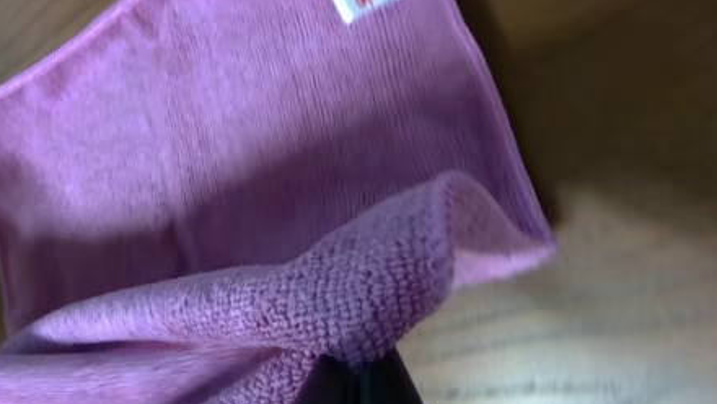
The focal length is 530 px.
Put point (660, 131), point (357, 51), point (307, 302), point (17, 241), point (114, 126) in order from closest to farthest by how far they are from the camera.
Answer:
point (307, 302), point (660, 131), point (357, 51), point (114, 126), point (17, 241)

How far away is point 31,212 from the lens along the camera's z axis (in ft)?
0.92

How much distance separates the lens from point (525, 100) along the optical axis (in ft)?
0.50

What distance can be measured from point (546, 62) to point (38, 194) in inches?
10.20

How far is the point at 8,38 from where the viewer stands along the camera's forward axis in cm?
29.2

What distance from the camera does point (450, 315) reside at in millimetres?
169

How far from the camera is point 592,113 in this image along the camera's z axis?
0.469 ft

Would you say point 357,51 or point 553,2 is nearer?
point 553,2

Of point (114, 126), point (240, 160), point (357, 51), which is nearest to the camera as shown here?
point (357, 51)

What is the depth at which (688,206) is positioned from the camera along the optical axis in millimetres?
133

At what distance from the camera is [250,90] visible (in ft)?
0.66

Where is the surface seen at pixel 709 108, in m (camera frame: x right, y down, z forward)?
(0.087, -0.023, 0.129)

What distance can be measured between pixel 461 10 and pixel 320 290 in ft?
0.34

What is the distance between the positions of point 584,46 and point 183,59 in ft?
0.51

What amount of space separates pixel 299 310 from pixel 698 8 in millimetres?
120

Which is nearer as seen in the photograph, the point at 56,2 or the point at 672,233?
the point at 672,233

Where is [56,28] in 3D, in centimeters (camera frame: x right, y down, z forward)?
(-15.7, -9.0, 26.8)

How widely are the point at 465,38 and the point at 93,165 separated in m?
0.19

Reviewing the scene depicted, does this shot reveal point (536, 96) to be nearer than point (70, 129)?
Yes

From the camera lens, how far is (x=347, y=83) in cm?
17.8

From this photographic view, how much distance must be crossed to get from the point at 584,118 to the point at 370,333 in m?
0.09

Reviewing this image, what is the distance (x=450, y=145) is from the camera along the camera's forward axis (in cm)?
16.2

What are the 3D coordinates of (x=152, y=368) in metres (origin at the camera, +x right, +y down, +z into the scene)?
(-0.072, 0.058, 0.186)
